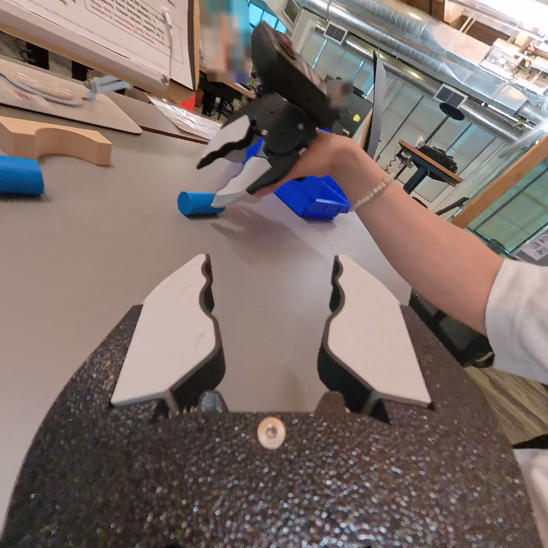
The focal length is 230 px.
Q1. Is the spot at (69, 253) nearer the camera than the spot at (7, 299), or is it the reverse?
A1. the spot at (7, 299)

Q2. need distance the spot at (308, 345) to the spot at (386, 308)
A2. about 17.1 centimeters

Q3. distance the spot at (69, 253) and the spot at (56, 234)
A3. about 2.5 centimeters

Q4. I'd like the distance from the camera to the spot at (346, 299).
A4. about 9.2 centimeters

